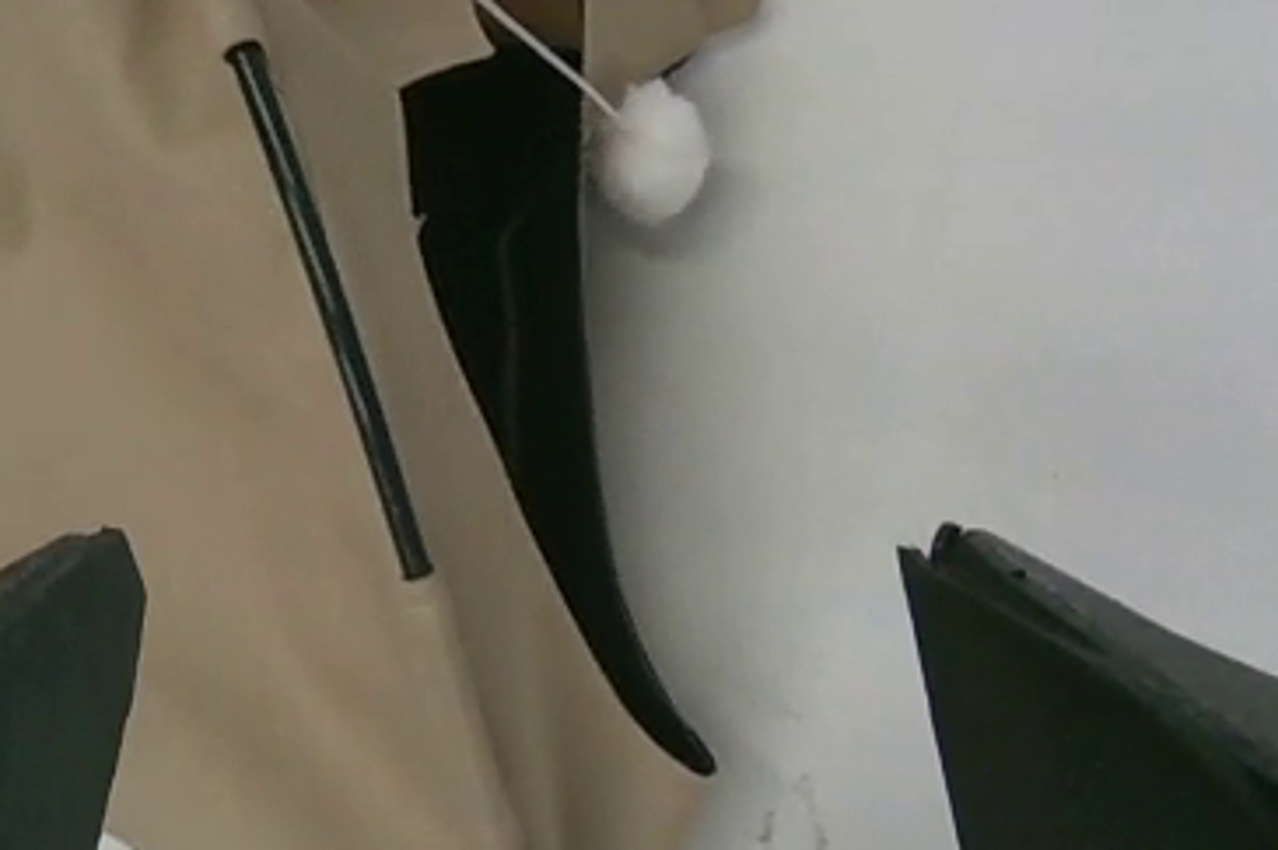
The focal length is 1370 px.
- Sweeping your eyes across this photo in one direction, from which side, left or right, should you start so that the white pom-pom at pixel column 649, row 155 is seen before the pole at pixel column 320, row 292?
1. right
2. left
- 1
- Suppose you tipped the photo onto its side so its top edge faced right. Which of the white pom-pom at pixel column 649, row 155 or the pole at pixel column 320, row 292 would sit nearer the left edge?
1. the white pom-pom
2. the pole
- 2
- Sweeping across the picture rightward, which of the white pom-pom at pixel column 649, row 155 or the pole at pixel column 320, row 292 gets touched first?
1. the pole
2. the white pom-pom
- 1
